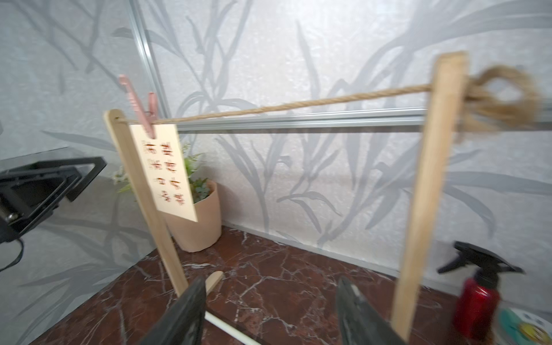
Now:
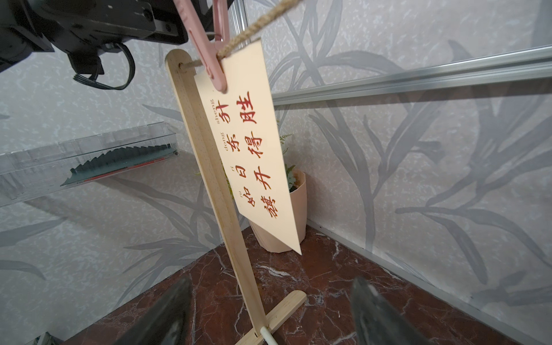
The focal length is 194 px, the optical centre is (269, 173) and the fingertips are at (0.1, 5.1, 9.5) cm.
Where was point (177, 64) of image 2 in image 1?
[114, 117]
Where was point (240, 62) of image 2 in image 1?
[165, 128]
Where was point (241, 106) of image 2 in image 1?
[163, 147]
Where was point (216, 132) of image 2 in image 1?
[144, 158]
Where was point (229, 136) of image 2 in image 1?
[154, 161]
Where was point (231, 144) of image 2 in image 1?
[154, 165]
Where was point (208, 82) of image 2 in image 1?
[142, 132]
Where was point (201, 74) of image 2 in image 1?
[134, 126]
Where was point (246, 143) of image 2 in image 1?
[165, 165]
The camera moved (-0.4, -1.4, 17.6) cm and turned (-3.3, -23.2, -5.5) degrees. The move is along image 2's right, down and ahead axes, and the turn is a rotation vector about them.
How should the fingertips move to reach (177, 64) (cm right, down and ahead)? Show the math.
Same point in image 1: (114, 117)
Lens distortion: small
Corrected for the turn = (114, 117) rotated by (3.3, 23.2, 5.5) degrees = (219, 108)
Disparity in y = 108 − 64 = 44 px
Pixels from centre = 108 − 173 = -65 px
Depth = (focal length × move down − pixels from centre × move ahead) / disparity = (194 × (-1.4) − (-65) × 17.6) / 44 = (-271.6 − (-1144)) / 44 = 872.4 / 44 = 19.8 cm
Right of the camera ≈ -9.4 cm
Down from the camera ≈ -10.5 cm
From the fingertips = (right, down, depth) − fingertips = (-9.4, -10.5, 19.8) − (0.1, 5.1, 9.5) = (-9.5, -15.6, 10.3) cm
If I closed now, would that point be between the fingertips? no
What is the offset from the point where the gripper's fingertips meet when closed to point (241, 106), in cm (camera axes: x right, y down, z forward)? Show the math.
Same point in image 1: (163, 147)
Lens distortion: small, but non-square pixels can throw off triangulation
Estimated depth ≈ 16.6 cm
Right of the camera ≈ -2.4 cm
Down from the camera ≈ -5.4 cm
From the fingertips = (right, down, depth) − fingertips = (-2.4, -5.4, 16.6) − (0.1, 5.1, 9.5) = (-2.5, -10.5, 7.1) cm
If I closed now, would that point be between the fingertips? no
